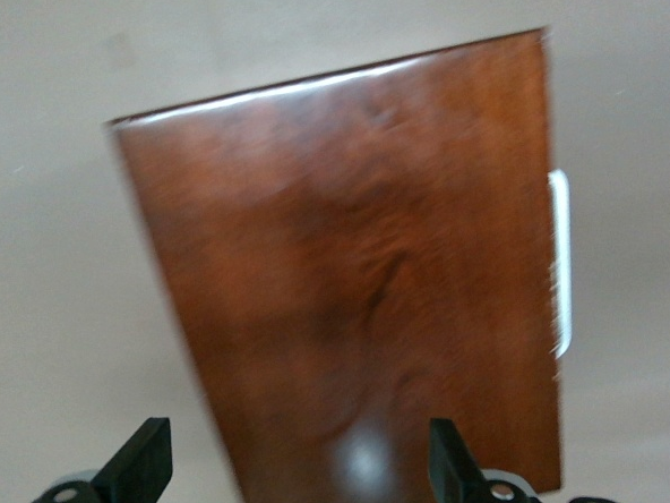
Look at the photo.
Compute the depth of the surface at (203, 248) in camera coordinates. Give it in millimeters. 276 mm
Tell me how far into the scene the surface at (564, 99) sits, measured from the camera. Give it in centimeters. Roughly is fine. 46 cm
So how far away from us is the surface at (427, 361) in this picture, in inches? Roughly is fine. 12 in
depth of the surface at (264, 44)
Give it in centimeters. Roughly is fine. 43 cm
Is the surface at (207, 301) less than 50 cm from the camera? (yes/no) yes
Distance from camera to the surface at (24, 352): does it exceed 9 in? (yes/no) yes
